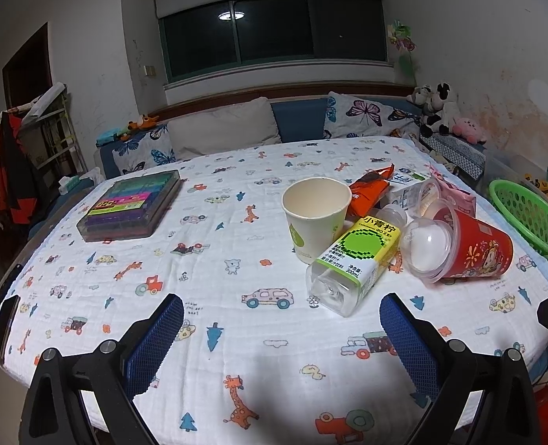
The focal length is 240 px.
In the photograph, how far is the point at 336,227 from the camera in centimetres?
24.0

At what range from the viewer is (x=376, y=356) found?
0.175 m

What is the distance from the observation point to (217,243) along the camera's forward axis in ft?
1.110

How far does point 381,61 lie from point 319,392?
2453 mm

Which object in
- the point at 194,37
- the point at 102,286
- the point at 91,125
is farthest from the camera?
the point at 194,37

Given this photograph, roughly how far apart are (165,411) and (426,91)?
1.786 meters

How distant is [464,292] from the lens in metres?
0.203

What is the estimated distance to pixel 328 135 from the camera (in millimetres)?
1274

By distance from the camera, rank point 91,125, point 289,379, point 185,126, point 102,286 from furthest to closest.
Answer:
point 91,125 > point 185,126 > point 102,286 > point 289,379

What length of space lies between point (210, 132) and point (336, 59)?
1389 millimetres

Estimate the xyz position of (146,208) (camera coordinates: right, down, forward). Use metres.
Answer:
(-0.224, -0.026, 0.385)

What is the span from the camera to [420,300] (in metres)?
0.212

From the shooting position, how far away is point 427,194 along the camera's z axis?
1.010 ft

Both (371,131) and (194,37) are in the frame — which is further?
(194,37)

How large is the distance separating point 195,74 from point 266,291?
221.2 cm

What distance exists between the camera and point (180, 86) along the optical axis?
1768 millimetres

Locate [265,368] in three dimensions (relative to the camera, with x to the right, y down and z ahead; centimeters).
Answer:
(-0.8, 12.6, 18.3)

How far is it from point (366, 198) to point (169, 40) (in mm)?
2390

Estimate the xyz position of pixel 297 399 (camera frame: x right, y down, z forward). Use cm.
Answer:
(1.8, 14.2, 15.6)

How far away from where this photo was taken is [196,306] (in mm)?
248

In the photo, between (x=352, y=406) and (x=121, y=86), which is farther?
(x=121, y=86)

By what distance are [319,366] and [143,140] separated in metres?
1.480

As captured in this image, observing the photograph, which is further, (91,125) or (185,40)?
(185,40)
